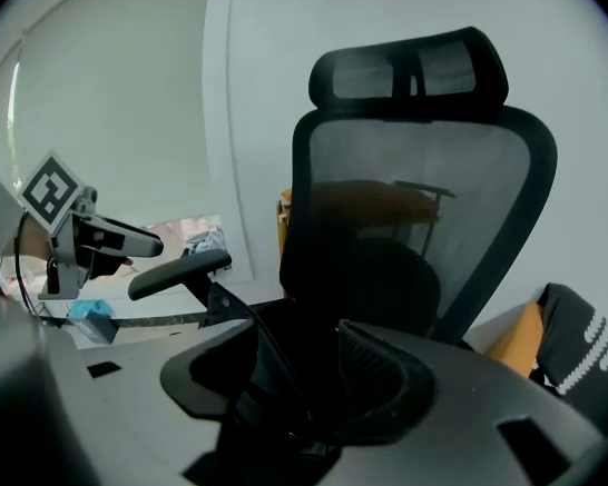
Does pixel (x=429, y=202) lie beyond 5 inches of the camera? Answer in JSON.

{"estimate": true}

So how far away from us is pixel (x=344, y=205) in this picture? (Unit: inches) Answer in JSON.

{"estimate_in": 13.9}

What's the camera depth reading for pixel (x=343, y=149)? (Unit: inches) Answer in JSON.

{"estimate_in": 13.5}

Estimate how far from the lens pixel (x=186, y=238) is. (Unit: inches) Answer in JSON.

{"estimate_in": 33.3}

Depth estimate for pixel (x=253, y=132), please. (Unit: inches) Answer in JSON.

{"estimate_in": 23.4}

